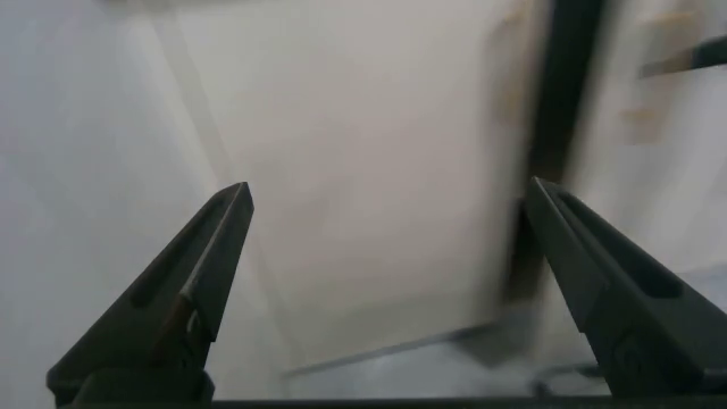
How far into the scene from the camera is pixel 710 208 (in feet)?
2.158

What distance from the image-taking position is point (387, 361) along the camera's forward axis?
2.543ft

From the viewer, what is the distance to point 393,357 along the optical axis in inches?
30.84

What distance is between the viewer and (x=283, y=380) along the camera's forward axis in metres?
0.763

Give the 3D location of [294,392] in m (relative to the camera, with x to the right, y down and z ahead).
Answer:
(-0.138, 0.375, 0.752)

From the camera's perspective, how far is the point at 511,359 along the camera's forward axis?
2.478ft

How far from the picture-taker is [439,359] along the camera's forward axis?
0.771m

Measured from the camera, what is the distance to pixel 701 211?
671 millimetres

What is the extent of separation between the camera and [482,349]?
0.780 m

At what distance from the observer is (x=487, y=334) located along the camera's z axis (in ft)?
2.647
